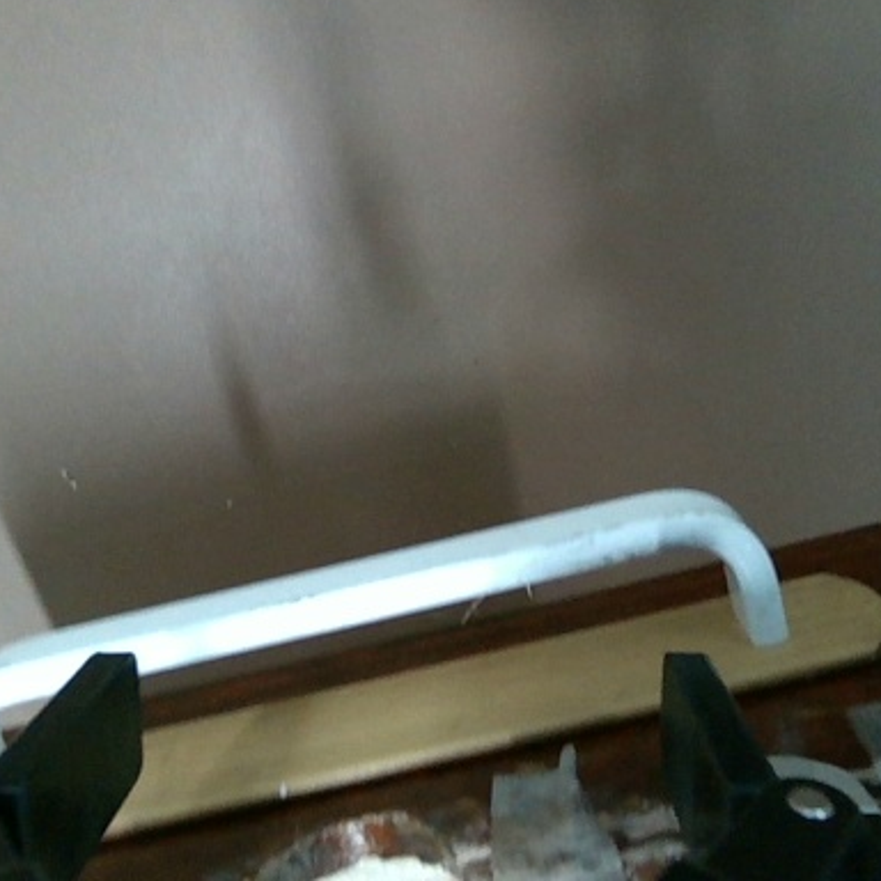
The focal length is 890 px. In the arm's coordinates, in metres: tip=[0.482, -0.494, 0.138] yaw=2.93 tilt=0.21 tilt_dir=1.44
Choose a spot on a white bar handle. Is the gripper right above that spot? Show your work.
White bar handle: pixel (521, 554)
Spot straight below the gripper: (421, 394)
Offset right in the picture ≈ 0.023 m
Offset up in the picture ≈ 0.021 m (measured in the arm's xy plane; from this camera angle, the point appears below the landing spot)
Picture right, in the arm's axes = (cos(yaw), sin(yaw)) = (cos(2.93), sin(2.93)) = (-0.978, 0.210)
Picture up, in the arm's axes = (-sin(yaw), cos(yaw)) = (-0.210, -0.978)
Move = offset right · picture right + offset up · picture up = 0.023 · (-0.978, 0.210) + 0.021 · (-0.210, -0.978) = (-0.027, -0.016) m
Goal = tip + move = (0.482, -0.494) + (-0.027, -0.016) = (0.455, -0.510) m
Distance to move = √((-0.027)² + (-0.016)²) = 0.031 m
Lined up (within 0.02 m)? 0.031 ≥ 0.02, so no
